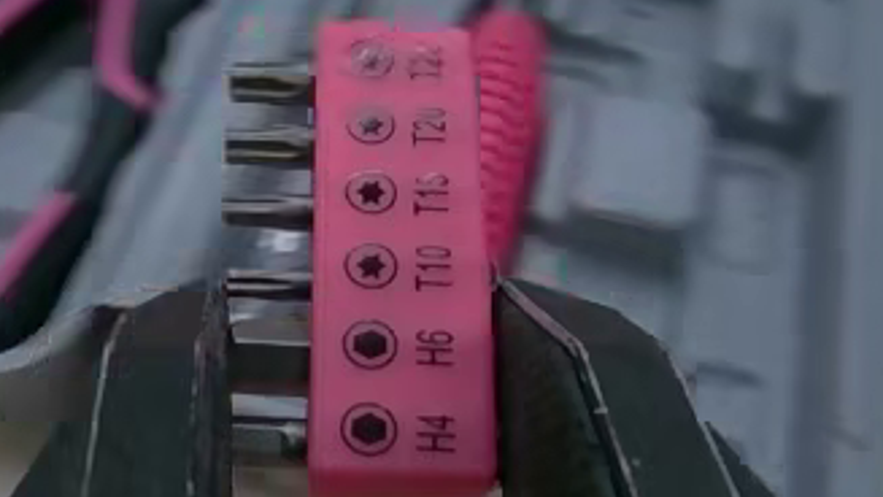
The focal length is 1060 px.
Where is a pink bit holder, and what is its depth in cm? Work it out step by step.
Position in the image: (403, 271)
Edge pixels: (313, 263), (496, 267)
Apparent size = √((496 - 313)² + (267 - 263)²) = 183 px
Real size ≈ 1.6 cm
Distance from the camera = focal length · real size / apparent size = 1060 · 1.6 / 183 = 9.3 cm
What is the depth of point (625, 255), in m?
0.191
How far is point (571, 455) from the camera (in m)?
0.071
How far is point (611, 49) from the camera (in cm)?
22.9
